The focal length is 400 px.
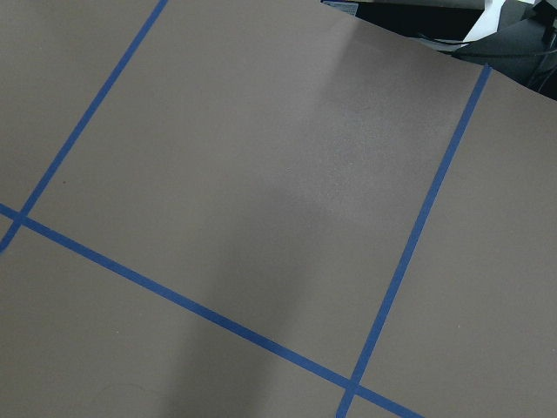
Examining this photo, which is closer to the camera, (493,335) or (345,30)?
(493,335)

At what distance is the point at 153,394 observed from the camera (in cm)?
40.8

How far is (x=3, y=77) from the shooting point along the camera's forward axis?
1.590 feet

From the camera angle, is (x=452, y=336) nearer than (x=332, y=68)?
Yes

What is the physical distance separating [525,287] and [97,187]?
1.597 ft

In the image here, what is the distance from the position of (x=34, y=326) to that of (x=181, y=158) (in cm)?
23.7

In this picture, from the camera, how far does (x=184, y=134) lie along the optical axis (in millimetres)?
471

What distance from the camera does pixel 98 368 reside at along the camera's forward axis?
1.355 feet

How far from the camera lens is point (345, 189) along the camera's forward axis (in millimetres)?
459

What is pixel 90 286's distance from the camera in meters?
0.43

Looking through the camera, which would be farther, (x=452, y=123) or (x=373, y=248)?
(x=452, y=123)

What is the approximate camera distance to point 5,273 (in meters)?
0.43

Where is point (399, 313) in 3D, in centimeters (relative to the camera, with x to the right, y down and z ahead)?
(12.8, 11.3, 42.9)

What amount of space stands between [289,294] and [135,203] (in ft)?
0.66

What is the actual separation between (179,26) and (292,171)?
0.24 metres

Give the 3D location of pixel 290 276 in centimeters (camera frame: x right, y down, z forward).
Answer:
(1.2, 7.5, 43.6)

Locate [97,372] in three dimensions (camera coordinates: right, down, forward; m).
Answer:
(-0.187, 0.169, 0.412)

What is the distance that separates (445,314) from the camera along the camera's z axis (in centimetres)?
42.9

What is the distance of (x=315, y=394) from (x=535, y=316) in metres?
0.25

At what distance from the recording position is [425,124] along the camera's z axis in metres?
0.48

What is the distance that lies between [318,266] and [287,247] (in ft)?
0.13
